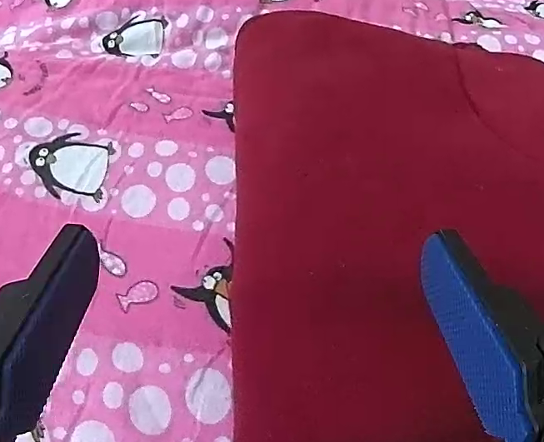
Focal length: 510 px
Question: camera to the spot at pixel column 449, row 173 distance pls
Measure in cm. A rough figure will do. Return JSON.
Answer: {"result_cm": 21}

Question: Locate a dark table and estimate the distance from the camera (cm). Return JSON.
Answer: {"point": null, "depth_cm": null}

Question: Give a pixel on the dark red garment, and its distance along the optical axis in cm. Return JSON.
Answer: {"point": [400, 231], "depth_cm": 19}

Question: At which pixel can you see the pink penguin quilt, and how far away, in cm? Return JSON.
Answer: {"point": [17, 147], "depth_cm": 28}

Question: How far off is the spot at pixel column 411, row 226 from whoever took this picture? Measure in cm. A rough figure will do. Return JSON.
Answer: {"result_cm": 19}

